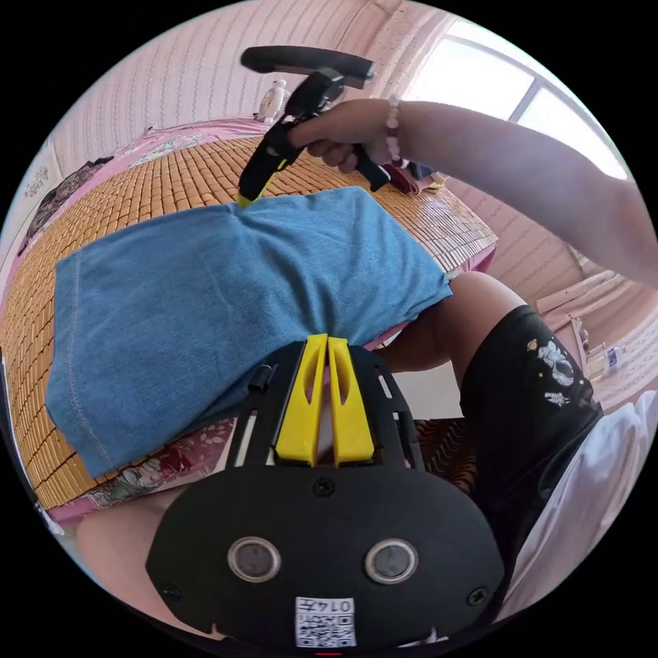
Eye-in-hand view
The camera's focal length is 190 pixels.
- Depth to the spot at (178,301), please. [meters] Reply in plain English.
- From the viewpoint of this photo, the spot at (178,301) is 0.16 m away.
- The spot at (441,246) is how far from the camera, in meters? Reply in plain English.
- The spot at (441,246) is at a depth of 0.40 m.
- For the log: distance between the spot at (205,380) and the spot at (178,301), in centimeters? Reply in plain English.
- The real-world distance between the spot at (205,380) and the spot at (178,301) is approximately 9 cm.
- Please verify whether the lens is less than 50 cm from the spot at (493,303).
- yes
